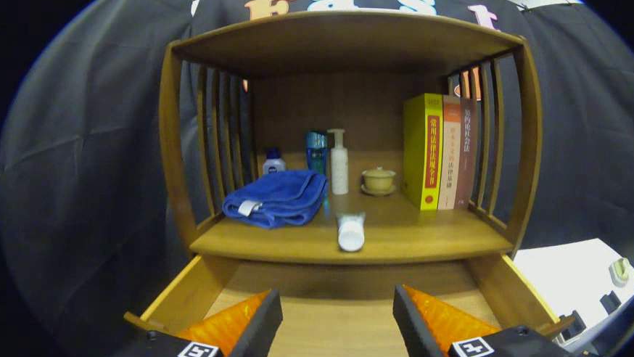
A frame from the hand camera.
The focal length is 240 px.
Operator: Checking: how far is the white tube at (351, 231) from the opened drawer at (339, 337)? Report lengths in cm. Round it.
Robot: Approximately 19 centimeters
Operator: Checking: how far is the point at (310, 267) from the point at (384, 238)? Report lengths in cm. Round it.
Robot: Approximately 20 centimeters
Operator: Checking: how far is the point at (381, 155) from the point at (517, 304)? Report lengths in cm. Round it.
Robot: Approximately 54 centimeters
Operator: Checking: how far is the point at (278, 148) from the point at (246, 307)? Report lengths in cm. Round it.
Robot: Approximately 61 centimeters
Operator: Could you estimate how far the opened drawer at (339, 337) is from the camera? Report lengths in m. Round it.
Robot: Approximately 0.28 meters
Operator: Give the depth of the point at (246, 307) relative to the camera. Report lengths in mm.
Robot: Approximately 114 millimeters
